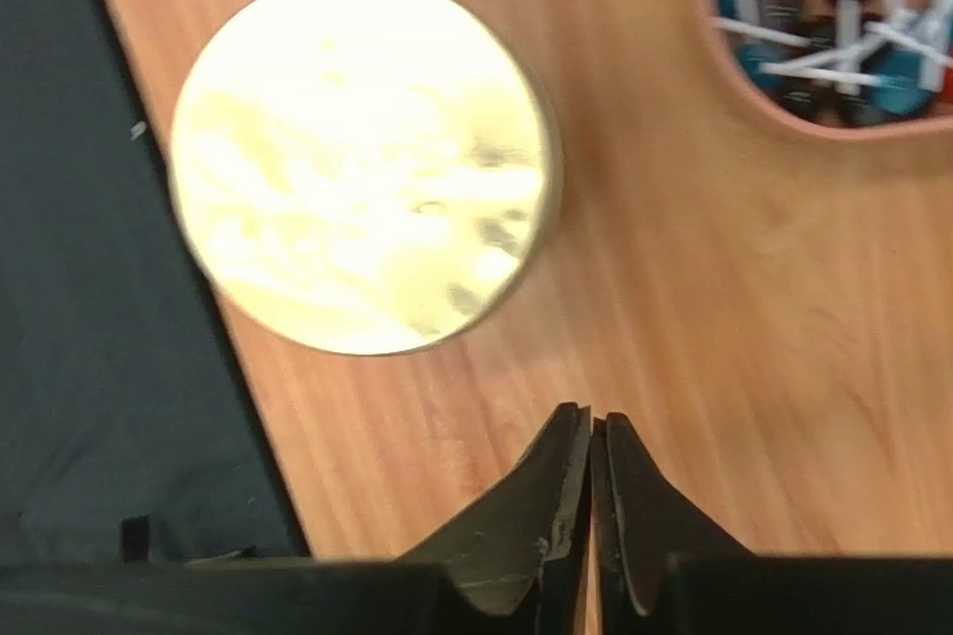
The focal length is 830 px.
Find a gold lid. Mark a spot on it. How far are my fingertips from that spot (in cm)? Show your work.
Where the fingertips would meet: at (589, 434), depth ≈ 14.9 cm
Gold lid: at (361, 135), depth ≈ 17.9 cm
Forward = object depth - fingertip depth = 17.9 - 14.9 = 3.0 cm
Right of the fingertips ≈ -4.9 cm
Down from the fingertips ≈ -6.1 cm
Total distance = sqrt(forward^2 + right^2 + down^2) = sqrt(3.0^2 + (-4.9)^2 + (-6.1)^2) = 8.4 cm
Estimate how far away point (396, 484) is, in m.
0.265
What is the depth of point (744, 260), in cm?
24.9
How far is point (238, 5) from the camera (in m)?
0.238
